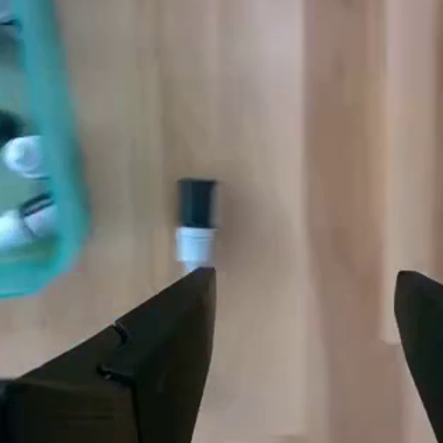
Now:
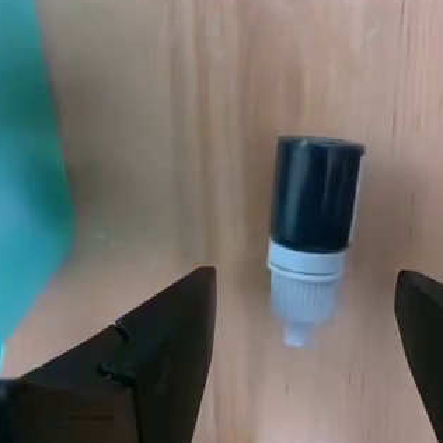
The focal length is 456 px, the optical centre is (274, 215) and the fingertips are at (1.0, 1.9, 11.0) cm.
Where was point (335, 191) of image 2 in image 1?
[203, 198]
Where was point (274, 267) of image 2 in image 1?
[177, 232]
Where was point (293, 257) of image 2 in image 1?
[188, 230]
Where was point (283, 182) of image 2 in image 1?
[183, 198]
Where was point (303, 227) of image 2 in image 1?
[189, 213]
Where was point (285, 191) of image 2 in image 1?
[184, 202]
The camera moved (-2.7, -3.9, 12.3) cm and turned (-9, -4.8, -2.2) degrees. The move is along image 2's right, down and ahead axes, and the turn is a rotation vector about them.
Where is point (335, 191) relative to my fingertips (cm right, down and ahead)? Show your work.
Same point in image 1: (203, 198)
Lens distortion: small
With the camera's turn undone = (203, 198) rotated by (9, 4.8, 2.2) degrees = (243, 124)
Parallax in x = 243 - 335 = -92 px
Pixels from centre = 243 - 274 = -31 px
Depth = (focal length · move right - pixels from centre · move ahead) / parallax = (456 · (-2.7) - (-31) · 12.3) / (-92) = (-1231.2 - (-381.3)) / (-92) = -849.9 / (-92) = 9.2 cm
Right of the camera = (x - centre x) · depth / focal length = (335 - 274) · 9.2 / 456 = 1.2 cm
Down from the camera = (y - centre y) · depth / focal length = (191 - 215) · 9.2 / 456 = -0.5 cm
Offset = (right, down, depth) - fingertips = (1.2, -0.5, 9.2) - (1.0, 1.9, 11.0) = (0.2, -2.4, -1.8) cm
Between the fingers? no
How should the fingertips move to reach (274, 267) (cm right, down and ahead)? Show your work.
Same point in image 1: (177, 232)
Lens distortion: small
With the camera's turn undone = (177, 232) rotated by (9, 4.8, 2.2) degrees = (217, 157)
Parallax in y = 157 - 267 = -110 px
Pixels from centre = 157 - 215 = -58 px
Depth = (focal length · move down - pixels from centre · move ahead) / parallax = (456 · (-3.9) - (-58) · 12.3) / (-110) = (-1778.4 - (-713.4)) / (-110) = -1065 / (-110) = 9.7 cm
Right of the camera = (x - centre x) · depth / focal length = (274 - 274) · 9.7 / 456 = 0.0 cm
Down from the camera = (y - centre y) · depth / focal length = (267 - 215) · 9.7 / 456 = 1.1 cm
Offset = (right, down, depth) - fingertips = (0.0, 1.1, 9.7) - (1.0, 1.9, 11.0) = (-1.0, -0.8, -1.3) cm
Between the fingers? maybe
